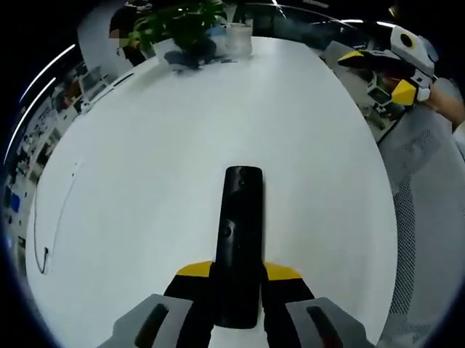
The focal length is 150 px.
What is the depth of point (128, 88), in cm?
34.5
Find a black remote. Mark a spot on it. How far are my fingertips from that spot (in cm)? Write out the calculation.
Where the fingertips would meet: at (238, 246), depth ≈ 12.4 cm
Black remote: at (236, 267), depth ≈ 10.1 cm
Forward = object depth - fingertip depth = 10.1 - 12.4 = -2.3 cm
Right of the fingertips ≈ -0.1 cm
Down from the fingertips ≈ 0.8 cm
Straight-line distance = √(forward² + right² + down²) = √((-2.3)² + (-0.1)² + 0.8²) = 2.4 cm
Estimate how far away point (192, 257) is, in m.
0.13
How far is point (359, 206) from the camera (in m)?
0.14
